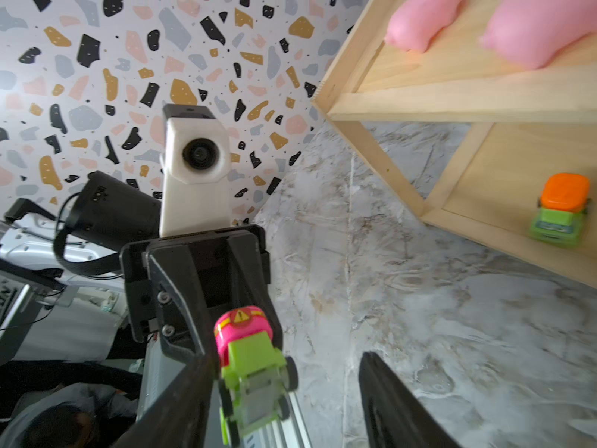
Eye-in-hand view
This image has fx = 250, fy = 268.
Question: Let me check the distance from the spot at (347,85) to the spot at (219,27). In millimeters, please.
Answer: 495

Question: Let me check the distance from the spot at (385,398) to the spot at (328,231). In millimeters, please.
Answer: 402

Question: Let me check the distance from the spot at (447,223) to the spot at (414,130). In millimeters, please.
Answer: 192

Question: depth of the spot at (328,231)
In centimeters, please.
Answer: 47.4

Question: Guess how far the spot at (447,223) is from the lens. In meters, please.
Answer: 0.303

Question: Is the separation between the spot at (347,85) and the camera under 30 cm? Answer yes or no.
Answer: yes

